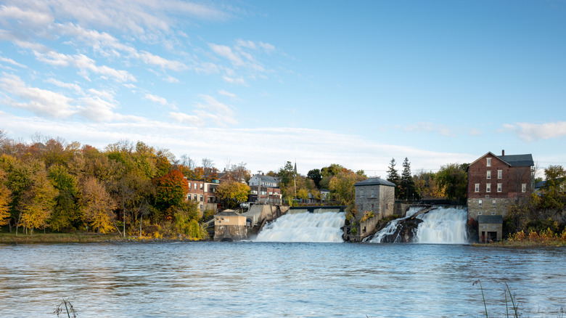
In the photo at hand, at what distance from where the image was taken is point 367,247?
2280 inches

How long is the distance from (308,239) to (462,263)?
41.4m

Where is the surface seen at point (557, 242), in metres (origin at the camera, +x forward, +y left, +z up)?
(58.19, -33.95, -10.36)

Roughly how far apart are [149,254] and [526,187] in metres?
51.4

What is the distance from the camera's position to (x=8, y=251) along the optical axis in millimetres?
44156

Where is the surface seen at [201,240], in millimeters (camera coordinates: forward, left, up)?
(77188, 13386, -13386)

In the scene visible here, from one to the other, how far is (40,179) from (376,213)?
49328 millimetres

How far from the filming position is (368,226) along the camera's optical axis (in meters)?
72.5

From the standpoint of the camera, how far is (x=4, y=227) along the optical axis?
68.1 meters

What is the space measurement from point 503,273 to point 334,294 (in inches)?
538

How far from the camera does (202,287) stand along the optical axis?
73.8ft

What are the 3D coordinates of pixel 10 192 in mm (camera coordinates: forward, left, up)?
(61344, 35509, -4397)

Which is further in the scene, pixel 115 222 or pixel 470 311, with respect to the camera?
pixel 115 222

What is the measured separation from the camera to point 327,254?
47.0 m

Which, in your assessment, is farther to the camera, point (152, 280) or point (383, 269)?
point (383, 269)

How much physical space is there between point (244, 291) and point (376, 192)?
183ft

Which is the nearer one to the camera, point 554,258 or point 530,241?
point 554,258

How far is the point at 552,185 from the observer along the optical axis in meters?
62.8

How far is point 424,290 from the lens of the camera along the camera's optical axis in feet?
73.3

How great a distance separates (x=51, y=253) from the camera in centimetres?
4334

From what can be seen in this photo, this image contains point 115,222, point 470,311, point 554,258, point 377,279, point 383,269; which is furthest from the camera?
point 115,222

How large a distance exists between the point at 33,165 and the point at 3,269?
41.9 meters

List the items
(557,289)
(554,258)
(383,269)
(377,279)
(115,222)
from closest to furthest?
(557,289) < (377,279) < (383,269) < (554,258) < (115,222)
